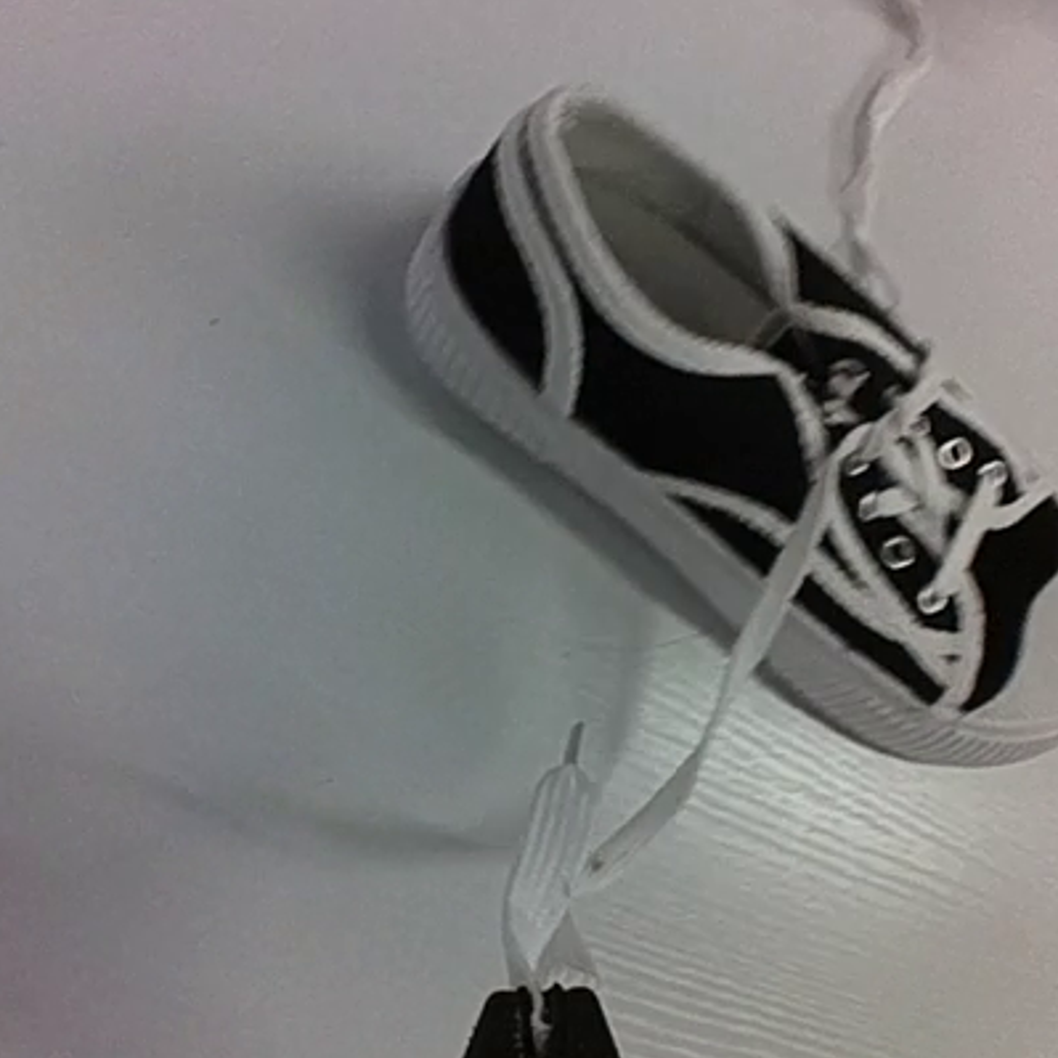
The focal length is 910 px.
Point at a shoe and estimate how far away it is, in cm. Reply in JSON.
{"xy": [619, 314], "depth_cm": 19.5}
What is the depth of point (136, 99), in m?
0.257
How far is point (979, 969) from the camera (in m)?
0.259
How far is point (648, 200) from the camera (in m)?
0.220
